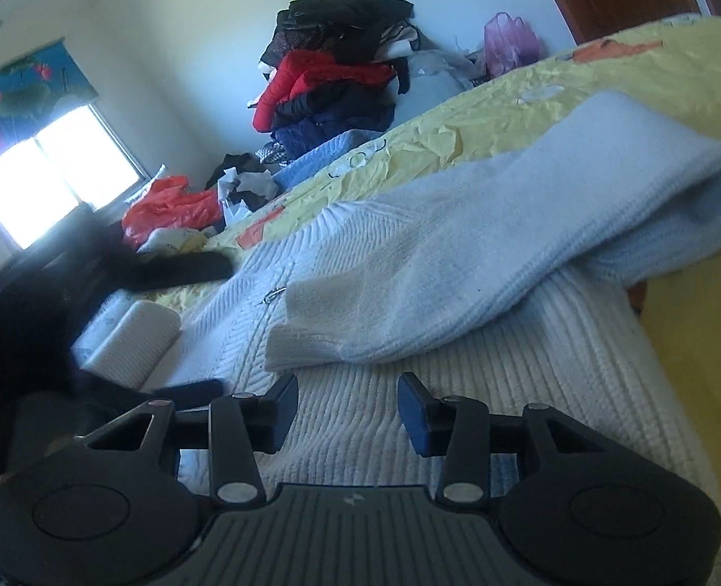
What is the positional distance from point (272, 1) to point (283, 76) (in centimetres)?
90.2

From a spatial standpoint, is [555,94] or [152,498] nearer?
[152,498]

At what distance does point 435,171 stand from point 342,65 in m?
1.434

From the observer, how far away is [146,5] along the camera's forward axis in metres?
1.859

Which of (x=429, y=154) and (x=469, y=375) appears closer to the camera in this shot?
(x=469, y=375)

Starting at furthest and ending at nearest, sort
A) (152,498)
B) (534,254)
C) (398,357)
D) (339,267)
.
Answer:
(339,267)
(398,357)
(534,254)
(152,498)

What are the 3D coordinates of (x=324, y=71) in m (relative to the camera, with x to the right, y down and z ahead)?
(-0.145, -0.923, 1.406)

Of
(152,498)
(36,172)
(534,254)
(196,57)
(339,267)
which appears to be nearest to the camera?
(152,498)

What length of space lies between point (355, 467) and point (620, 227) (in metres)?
0.135

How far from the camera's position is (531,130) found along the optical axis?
0.288m

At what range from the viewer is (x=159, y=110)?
7.850ft

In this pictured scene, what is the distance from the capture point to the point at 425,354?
0.166 meters

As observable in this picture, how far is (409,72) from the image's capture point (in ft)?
4.929

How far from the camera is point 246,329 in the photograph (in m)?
0.310

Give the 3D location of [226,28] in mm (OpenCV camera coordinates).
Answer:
(-859, -1714, 1934)

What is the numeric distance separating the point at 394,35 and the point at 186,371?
5.918 feet

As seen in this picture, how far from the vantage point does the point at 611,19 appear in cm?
125.6

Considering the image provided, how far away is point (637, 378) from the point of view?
86 millimetres

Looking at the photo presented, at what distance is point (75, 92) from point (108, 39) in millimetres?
652

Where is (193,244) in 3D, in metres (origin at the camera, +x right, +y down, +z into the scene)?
(-0.363, -0.106, 0.776)

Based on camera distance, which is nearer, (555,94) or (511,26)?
(555,94)

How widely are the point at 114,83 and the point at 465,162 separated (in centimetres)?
298.1

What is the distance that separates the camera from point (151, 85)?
2352 mm
